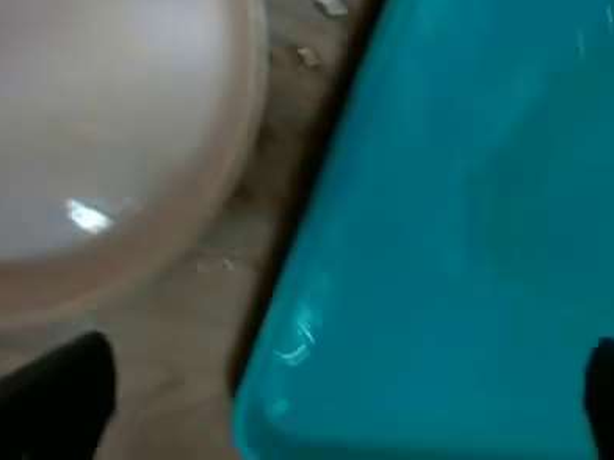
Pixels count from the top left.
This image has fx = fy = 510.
According to the wrist camera, the plate seen at (18, 68) sits relative to the claw's center line at 33 millimeters up.
For the fingers to line up with the plate seen at (18, 68), the hand should shift 106 millimeters to the left.
The picture puts the plate seen at (18, 68) at a depth of 162 millimeters.
